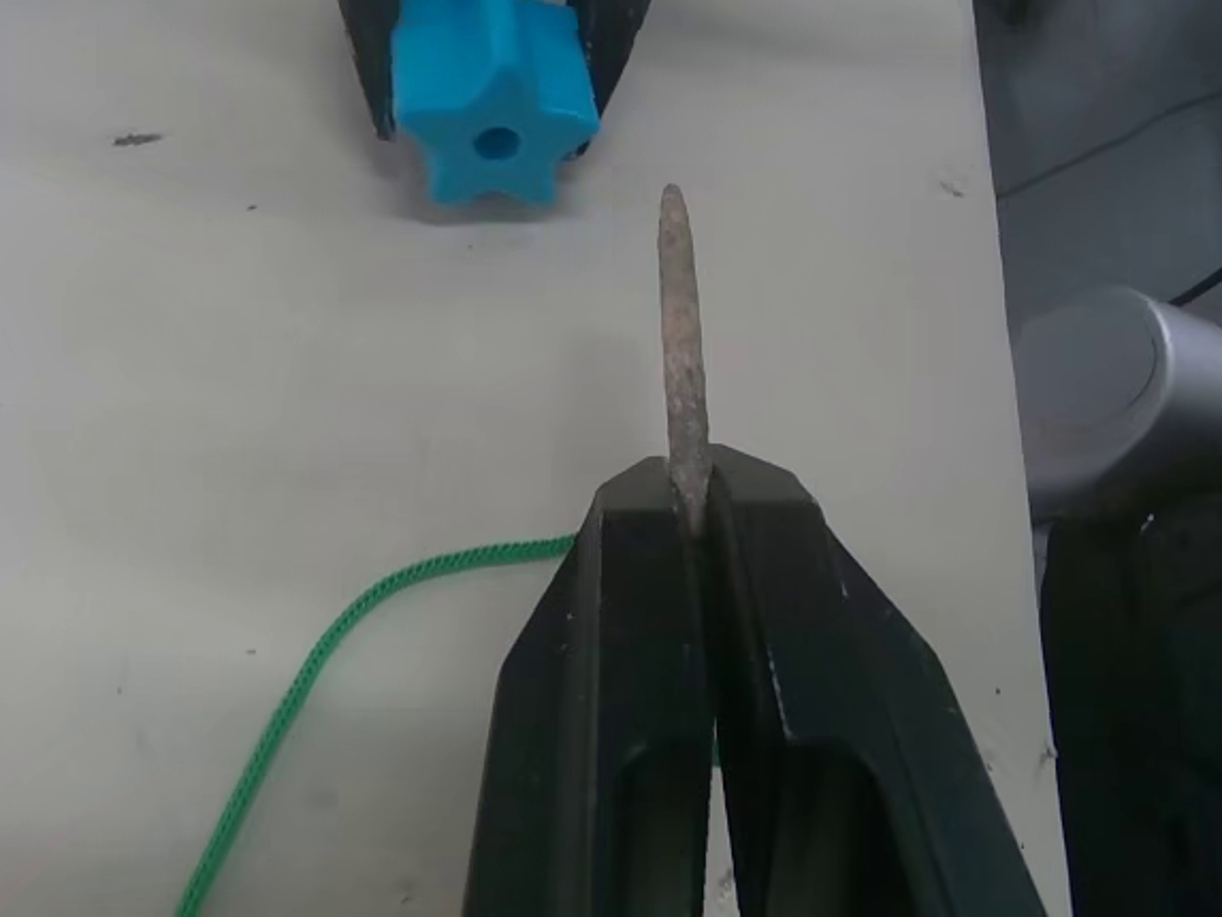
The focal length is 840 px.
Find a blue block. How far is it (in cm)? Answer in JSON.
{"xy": [491, 73], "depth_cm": 12.5}
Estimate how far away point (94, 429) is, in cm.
12.1
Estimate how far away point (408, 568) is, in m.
0.12
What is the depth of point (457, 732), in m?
0.11
